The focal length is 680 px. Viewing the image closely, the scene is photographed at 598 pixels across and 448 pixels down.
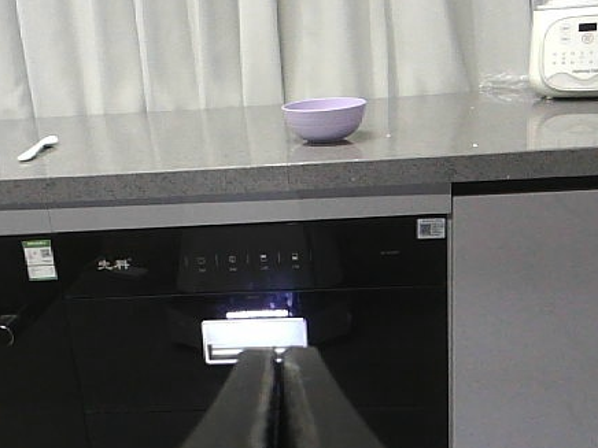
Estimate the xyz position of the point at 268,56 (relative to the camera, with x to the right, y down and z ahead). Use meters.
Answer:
(-0.069, -0.371, 1.511)

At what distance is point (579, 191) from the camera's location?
0.934 metres

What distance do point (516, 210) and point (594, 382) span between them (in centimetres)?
30.1

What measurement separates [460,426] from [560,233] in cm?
34.2

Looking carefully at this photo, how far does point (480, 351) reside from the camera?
102.7 cm

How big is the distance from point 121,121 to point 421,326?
0.791m

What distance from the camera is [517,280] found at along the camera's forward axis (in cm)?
98.6

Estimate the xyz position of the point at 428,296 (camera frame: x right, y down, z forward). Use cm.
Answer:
(19.0, 10.7, 100.6)

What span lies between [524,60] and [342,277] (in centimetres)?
77.9

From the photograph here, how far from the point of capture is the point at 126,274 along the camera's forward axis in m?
1.024

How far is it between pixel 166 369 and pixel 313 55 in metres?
0.798

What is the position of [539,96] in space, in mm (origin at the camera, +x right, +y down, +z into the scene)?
(467, -248, 1347)

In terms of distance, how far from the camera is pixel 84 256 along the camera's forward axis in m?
1.019

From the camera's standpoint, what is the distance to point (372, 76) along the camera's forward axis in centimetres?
152.7

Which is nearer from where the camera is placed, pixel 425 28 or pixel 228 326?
pixel 228 326

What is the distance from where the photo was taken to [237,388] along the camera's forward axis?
9.9cm

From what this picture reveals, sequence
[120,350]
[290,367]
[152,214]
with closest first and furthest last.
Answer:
1. [290,367]
2. [152,214]
3. [120,350]

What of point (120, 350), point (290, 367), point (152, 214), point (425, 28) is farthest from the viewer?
point (425, 28)

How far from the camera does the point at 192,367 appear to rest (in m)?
1.068

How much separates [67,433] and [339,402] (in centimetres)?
114.0

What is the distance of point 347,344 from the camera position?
1039 millimetres

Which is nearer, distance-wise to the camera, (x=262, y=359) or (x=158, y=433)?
(x=262, y=359)

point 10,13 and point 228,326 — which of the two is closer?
point 228,326
